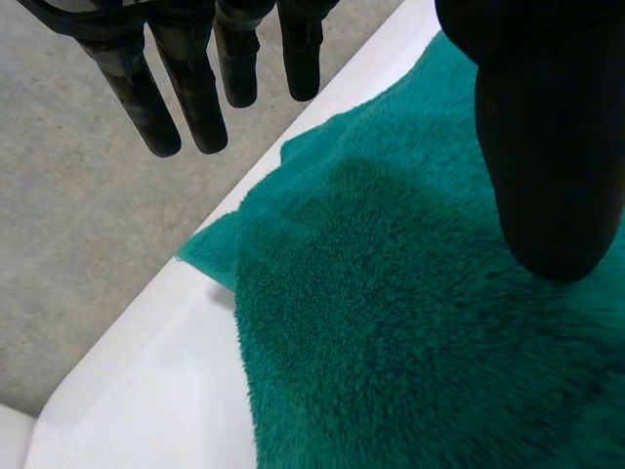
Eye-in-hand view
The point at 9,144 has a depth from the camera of 430 mm.
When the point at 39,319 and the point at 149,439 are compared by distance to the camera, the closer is the point at 149,439.
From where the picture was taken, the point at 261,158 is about 571 mm away.
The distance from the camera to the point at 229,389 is 239 mm.
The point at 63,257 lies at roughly 474 mm from the camera.
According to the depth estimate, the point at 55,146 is 451 mm from the camera.
